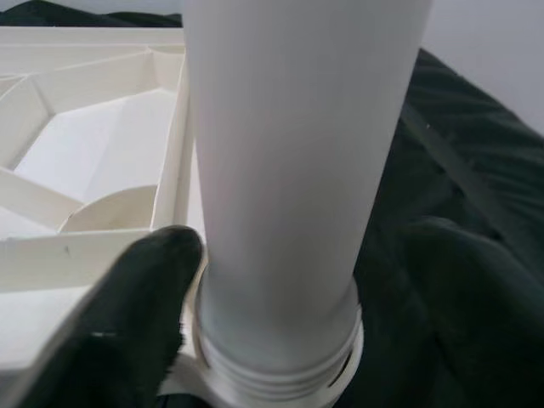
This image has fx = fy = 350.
Question: How far from the camera would you say the spot at column 252, row 310 is?
Answer: 0.080 m

Question: Estimate the real-world distance between the spot at column 201, row 141 and the spot at column 252, row 310.
Answer: 0.041 m

Question: Looking at this photo, what's the depth of the spot at column 246, row 178?
Answer: 0.063 m

Question: Compute the depth of the spot at column 227, row 197 in camera coordinates.
Answer: 0.069 m

Question: What's the camera's distance to the spot at column 340, row 186?
Answer: 0.063 m

Question: Camera distance of the spot at column 263, row 342?
Answer: 0.084 m

